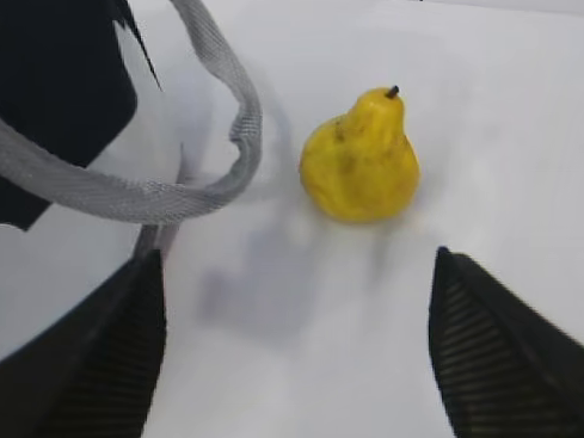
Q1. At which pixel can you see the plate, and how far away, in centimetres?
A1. I can't find the plate in this picture.

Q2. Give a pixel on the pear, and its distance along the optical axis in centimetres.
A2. (362, 159), 33.5 centimetres

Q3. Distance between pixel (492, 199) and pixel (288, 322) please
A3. Looks like 15.6 centimetres.

